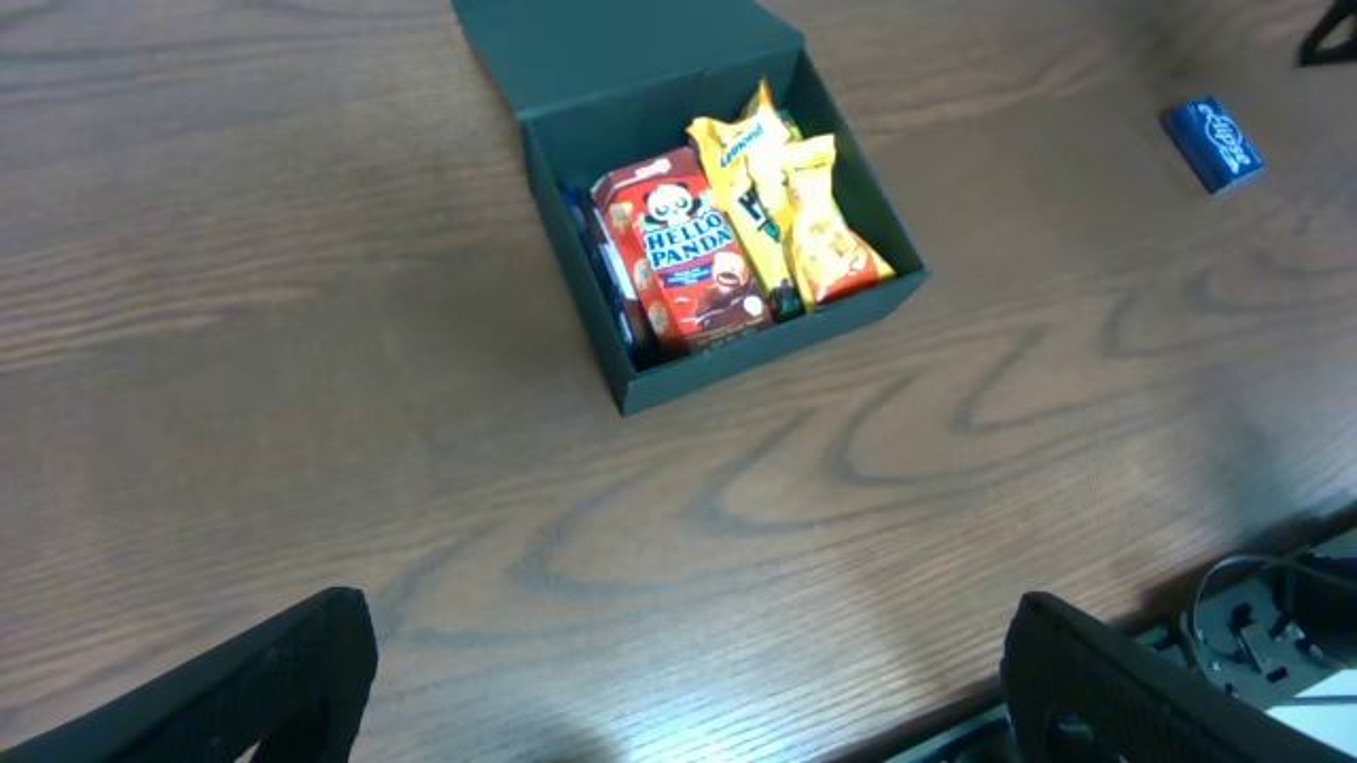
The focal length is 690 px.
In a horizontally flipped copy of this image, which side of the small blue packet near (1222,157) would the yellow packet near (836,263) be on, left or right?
Right.
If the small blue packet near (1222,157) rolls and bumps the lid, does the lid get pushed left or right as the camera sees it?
Left.
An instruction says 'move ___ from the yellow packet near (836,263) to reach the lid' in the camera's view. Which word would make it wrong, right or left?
Right.
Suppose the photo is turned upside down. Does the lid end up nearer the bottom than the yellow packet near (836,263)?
Yes.
